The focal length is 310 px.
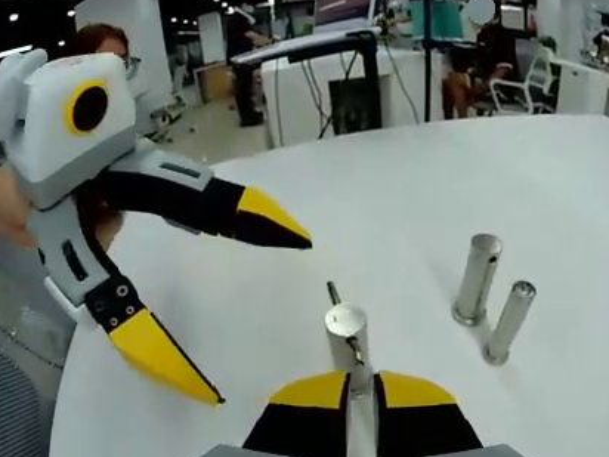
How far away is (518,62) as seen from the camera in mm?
1634

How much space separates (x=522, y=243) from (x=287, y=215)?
0.215 meters

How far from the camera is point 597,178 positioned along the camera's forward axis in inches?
11.81

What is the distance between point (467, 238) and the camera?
25.4cm

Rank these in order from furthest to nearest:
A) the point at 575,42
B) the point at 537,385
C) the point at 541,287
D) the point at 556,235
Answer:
1. the point at 575,42
2. the point at 556,235
3. the point at 541,287
4. the point at 537,385

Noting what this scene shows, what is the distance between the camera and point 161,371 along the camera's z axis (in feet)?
0.333

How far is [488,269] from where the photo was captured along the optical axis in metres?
0.156

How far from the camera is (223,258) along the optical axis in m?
0.292

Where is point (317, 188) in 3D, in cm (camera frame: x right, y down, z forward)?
(1.5, -4.8, 37.4)

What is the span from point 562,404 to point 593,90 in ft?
11.356

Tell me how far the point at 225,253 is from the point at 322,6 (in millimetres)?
684

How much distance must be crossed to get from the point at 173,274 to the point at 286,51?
1.247 feet

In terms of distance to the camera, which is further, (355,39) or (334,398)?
(355,39)

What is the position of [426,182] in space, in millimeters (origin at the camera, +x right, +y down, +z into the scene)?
(142, -55, 347)

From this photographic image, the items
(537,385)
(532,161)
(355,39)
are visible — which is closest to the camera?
(537,385)

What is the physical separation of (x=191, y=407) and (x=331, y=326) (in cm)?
11.9

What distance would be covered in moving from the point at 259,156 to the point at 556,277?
441mm

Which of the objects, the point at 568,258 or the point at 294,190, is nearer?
the point at 568,258

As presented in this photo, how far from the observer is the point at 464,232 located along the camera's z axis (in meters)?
0.262

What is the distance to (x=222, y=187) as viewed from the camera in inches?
7.05

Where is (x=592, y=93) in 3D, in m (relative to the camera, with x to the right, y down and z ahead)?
(2.725, -1.366, 1.854)

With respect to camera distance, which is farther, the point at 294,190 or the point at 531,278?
the point at 294,190

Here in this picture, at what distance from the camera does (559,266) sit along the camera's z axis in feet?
0.658
